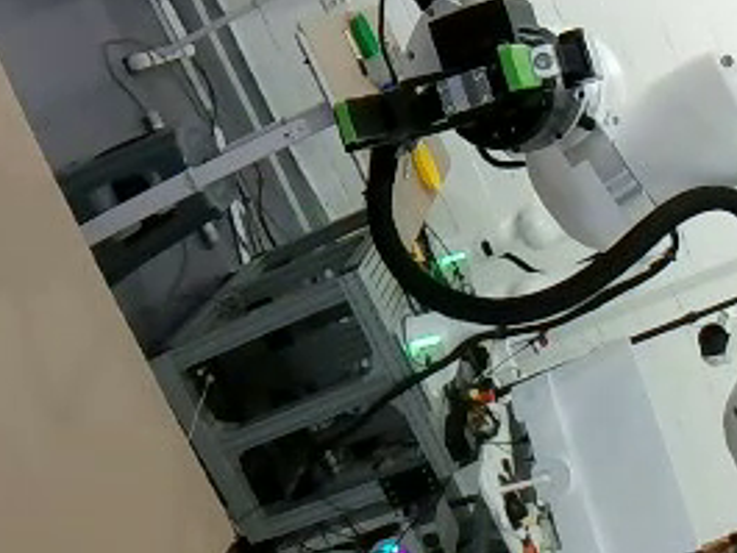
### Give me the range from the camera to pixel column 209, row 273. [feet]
about 10.8 feet

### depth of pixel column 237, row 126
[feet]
about 13.0 feet

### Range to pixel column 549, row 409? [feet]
about 8.1 feet

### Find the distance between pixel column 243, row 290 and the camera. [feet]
about 9.0 feet

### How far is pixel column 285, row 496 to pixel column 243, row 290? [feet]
about 1.9 feet

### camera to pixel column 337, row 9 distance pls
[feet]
about 8.5 feet

